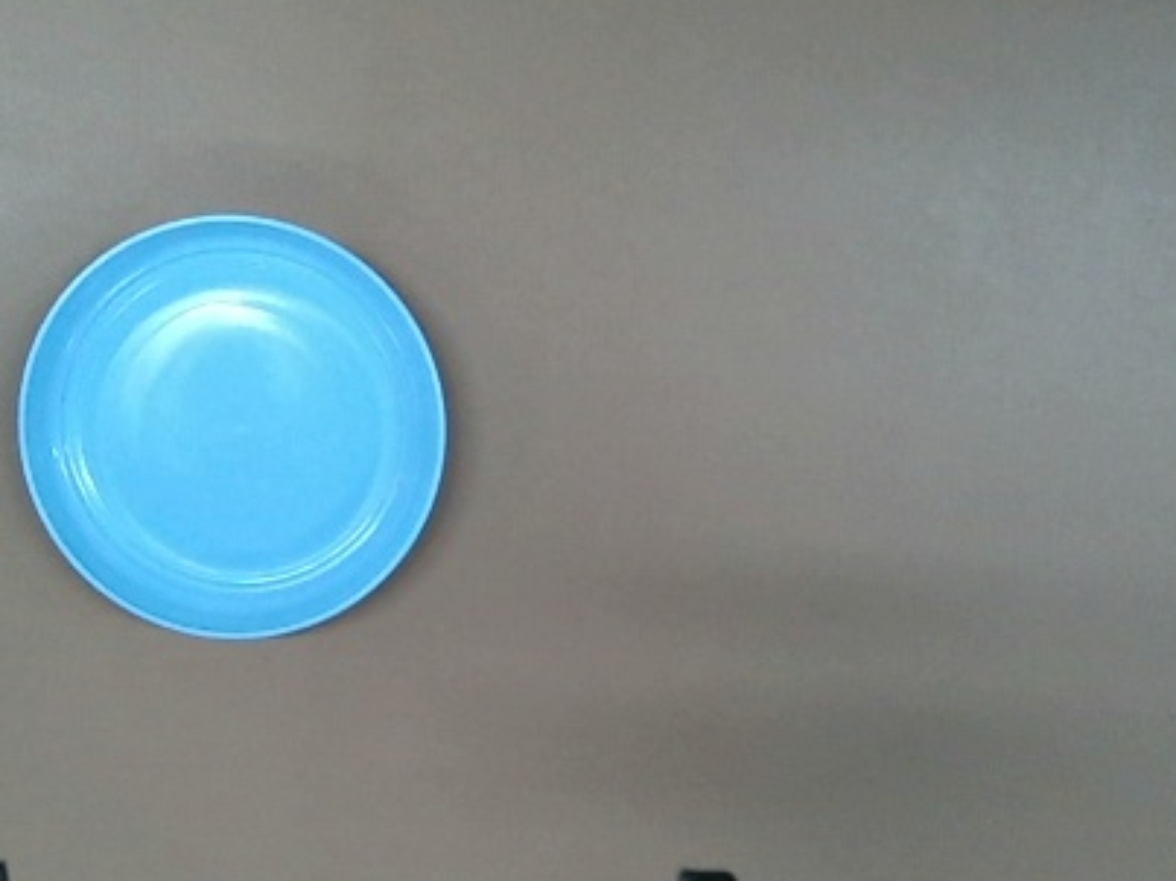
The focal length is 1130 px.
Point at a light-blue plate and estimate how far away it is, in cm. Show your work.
Position in the image: (229, 401)
Edges: (21, 427), (445, 427)
Span in the image = 445 − 21 = 424 px
True span ≈ 19.9 cm
Depth = focal length × true span / span in the image = 1130 × 19.9 / 424 = 53.0 cm
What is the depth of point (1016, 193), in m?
0.54
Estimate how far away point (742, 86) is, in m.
0.53
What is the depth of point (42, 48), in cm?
52.5
